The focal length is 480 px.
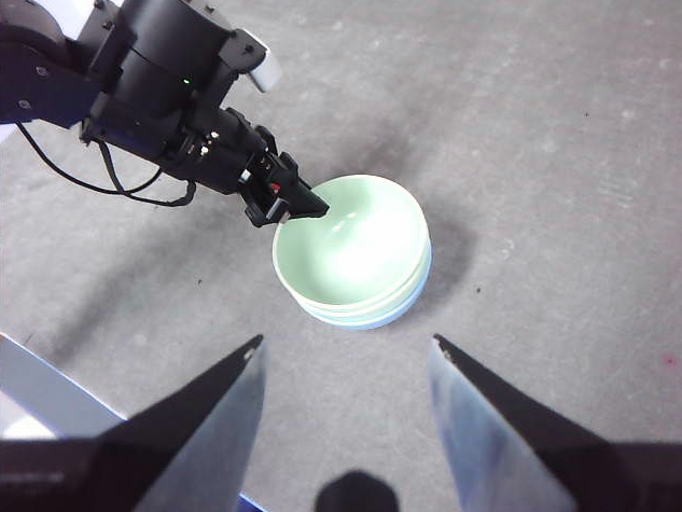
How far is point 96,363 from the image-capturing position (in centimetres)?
52.3

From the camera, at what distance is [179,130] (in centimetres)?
34.0

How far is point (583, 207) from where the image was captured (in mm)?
462

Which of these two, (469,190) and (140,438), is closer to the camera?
(140,438)

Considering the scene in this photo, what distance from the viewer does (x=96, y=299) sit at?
1.860 ft

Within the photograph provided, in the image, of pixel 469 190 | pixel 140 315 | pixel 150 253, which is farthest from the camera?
pixel 150 253

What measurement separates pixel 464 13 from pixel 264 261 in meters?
0.430

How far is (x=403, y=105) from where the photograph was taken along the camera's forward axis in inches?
23.45

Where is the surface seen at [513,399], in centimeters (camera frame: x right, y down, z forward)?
(3.3, 2.8, 9.4)

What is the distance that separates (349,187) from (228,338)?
0.198 m

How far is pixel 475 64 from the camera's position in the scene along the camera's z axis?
596 millimetres

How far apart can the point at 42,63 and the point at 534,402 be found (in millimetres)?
315

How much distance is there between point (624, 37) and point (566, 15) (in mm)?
78

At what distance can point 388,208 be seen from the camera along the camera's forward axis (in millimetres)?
448

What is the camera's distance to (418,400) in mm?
419

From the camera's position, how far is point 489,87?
1.872 feet

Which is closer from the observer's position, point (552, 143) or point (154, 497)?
point (154, 497)

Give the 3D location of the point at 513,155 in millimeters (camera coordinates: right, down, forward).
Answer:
(183, -106, 513)

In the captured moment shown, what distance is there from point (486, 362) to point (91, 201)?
0.538 metres

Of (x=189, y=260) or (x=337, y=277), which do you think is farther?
(x=189, y=260)

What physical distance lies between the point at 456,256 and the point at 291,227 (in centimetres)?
16.3

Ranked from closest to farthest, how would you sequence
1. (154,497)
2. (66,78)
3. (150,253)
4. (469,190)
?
(154,497) → (66,78) → (469,190) → (150,253)

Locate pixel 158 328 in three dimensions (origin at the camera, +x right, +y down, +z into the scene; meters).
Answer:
(-0.195, 0.077, 0.525)
